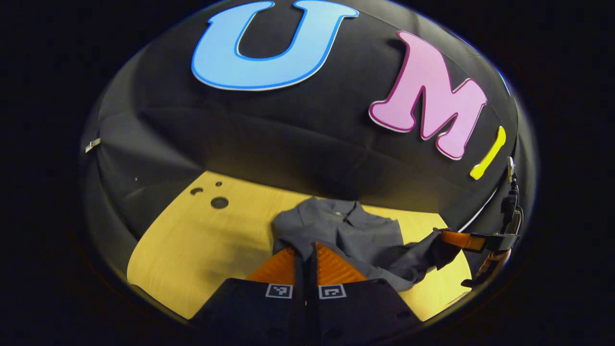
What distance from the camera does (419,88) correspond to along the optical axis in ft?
0.659

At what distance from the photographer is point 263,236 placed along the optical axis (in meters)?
0.339

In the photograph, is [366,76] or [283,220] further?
[283,220]

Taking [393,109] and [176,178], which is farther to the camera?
[176,178]

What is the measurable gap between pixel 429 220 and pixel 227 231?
77.0 centimetres

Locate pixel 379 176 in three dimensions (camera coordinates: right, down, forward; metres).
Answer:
(0.197, 0.001, 0.389)

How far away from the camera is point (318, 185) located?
0.446m

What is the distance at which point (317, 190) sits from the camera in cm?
46.8

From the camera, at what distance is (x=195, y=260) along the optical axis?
21.6cm

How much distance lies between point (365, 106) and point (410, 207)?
0.485 meters

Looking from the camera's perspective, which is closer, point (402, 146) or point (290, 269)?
point (290, 269)

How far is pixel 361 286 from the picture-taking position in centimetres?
6.1

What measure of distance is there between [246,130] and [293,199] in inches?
11.13

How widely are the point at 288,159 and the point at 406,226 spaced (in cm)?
49.6

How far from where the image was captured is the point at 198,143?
35.9 centimetres

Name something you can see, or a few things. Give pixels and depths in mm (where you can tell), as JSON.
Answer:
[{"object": "yellow tabletop", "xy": [192, 245], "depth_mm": 249}, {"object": "grey garment", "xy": [343, 233]}]

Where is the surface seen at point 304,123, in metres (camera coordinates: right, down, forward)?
(-0.005, -0.123, 0.298)

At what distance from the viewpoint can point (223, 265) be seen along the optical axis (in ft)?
0.763
